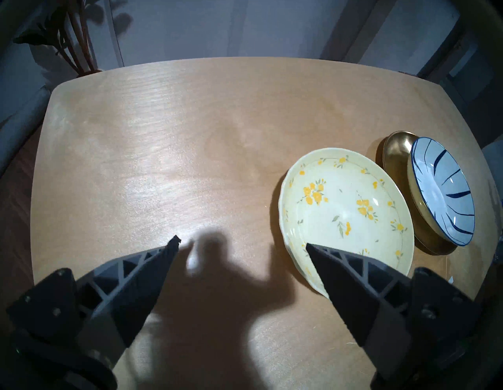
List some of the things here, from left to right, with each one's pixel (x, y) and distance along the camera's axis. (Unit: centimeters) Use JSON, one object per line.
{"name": "yellow floral plate", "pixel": [340, 199], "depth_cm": 23.9}
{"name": "gold metal tray", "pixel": [396, 147], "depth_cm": 31.3}

